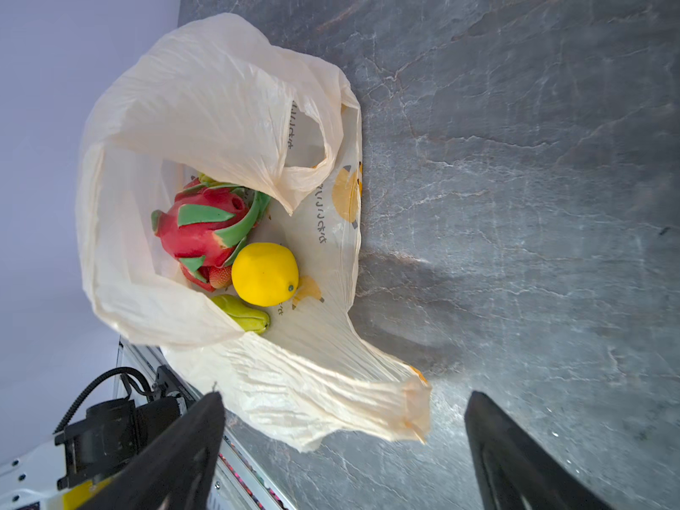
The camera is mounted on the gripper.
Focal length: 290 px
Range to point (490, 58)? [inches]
Point (490, 58) sits about 8.8 inches away.
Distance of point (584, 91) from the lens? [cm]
Roughly 18.8 centimeters.
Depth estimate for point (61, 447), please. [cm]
Estimated at 36.1 centimeters.
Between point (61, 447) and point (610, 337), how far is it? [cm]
I get 56.9 centimeters.
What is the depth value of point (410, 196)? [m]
I'd say 0.261 meters.
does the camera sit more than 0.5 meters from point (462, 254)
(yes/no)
No
